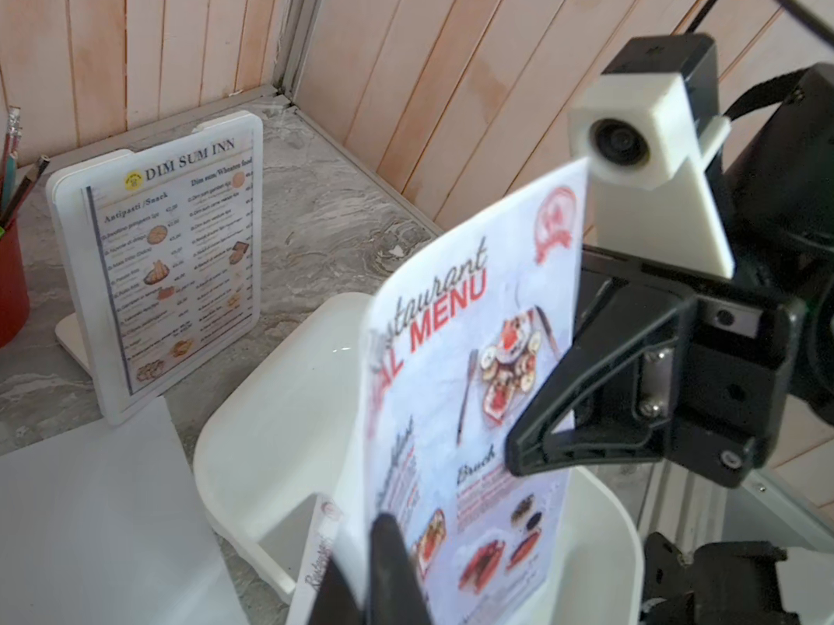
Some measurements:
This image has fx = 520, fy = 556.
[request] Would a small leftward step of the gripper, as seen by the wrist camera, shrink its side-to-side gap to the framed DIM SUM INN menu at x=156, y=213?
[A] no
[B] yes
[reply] B
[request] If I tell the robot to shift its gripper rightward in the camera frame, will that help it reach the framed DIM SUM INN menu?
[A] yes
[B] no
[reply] B
